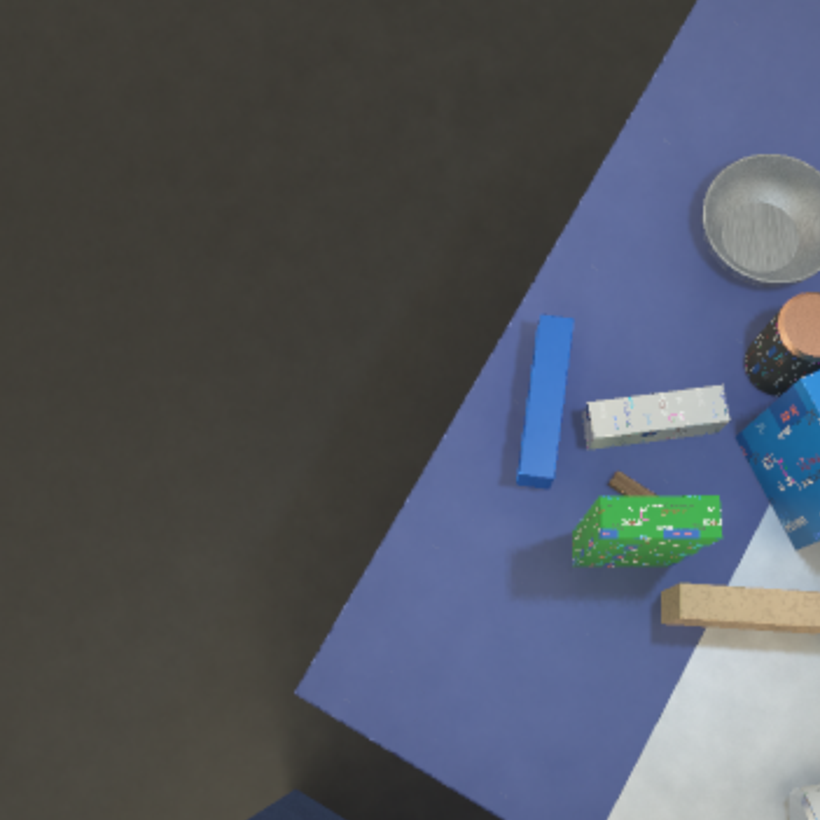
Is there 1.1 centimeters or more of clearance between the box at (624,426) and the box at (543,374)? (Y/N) Y
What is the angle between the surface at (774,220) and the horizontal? 1°
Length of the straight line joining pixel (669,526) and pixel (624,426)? 19.0 centimeters
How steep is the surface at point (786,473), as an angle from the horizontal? 90°
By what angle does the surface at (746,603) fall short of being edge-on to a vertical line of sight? 90°
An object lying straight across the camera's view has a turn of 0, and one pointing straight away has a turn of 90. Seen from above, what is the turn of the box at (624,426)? 7°
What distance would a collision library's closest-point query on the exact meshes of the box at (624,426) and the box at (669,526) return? 8.1 centimeters
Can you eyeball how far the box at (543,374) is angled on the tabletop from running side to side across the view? 81°
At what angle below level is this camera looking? 75°
